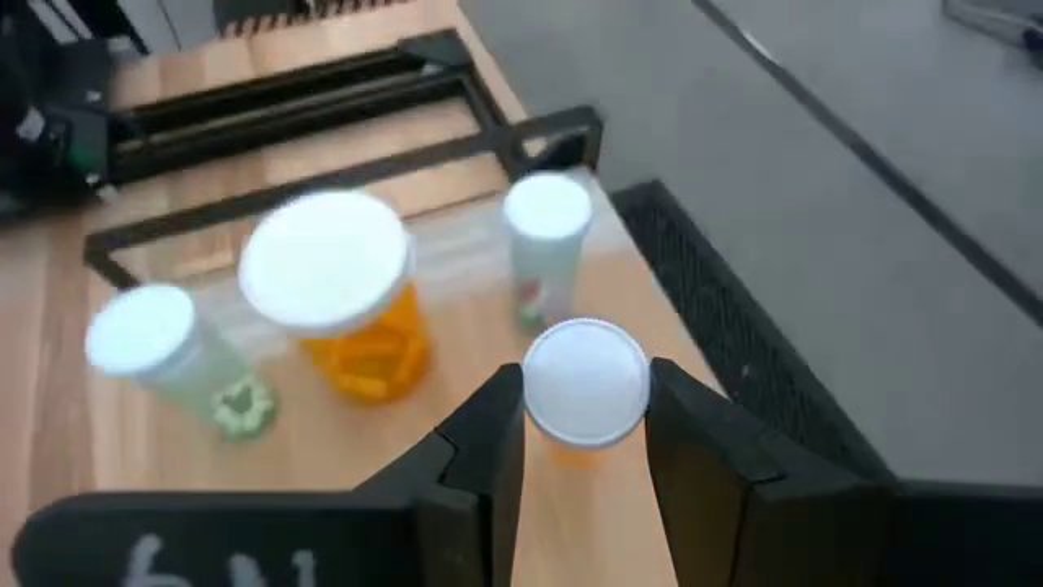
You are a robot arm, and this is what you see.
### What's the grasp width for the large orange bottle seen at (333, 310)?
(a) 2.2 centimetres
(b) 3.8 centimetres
b

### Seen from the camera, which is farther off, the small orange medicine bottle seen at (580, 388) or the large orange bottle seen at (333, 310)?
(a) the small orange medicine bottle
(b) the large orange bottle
b

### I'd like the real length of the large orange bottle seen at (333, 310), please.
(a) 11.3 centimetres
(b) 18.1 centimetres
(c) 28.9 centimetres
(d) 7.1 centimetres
d

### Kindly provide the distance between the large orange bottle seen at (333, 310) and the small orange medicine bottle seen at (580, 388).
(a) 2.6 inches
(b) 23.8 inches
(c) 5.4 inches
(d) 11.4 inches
a

